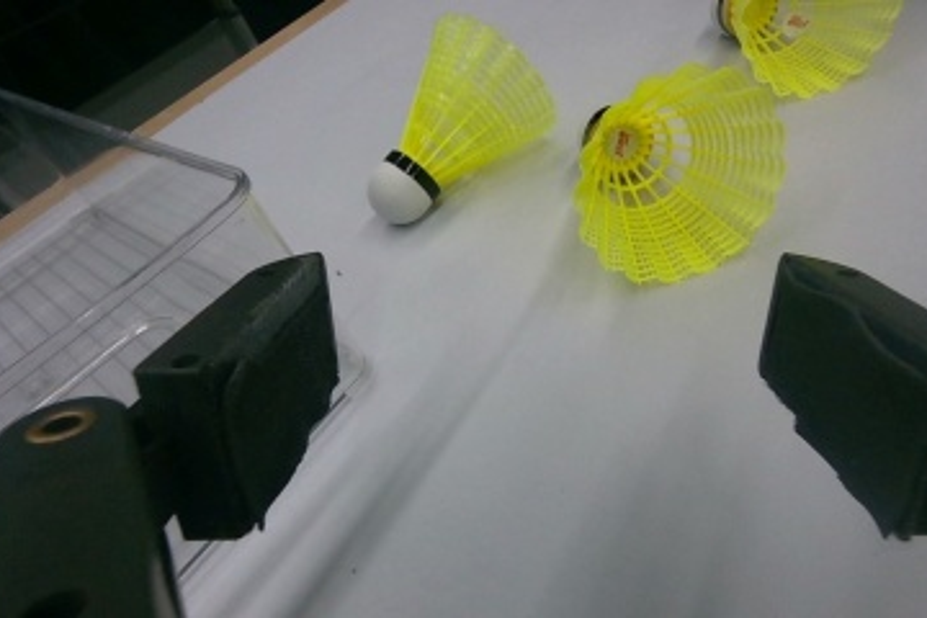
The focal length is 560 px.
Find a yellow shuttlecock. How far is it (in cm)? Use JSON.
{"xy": [683, 145], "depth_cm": 19.4}
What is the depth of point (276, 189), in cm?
29.0
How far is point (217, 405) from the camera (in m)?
0.068
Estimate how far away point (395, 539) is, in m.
0.149
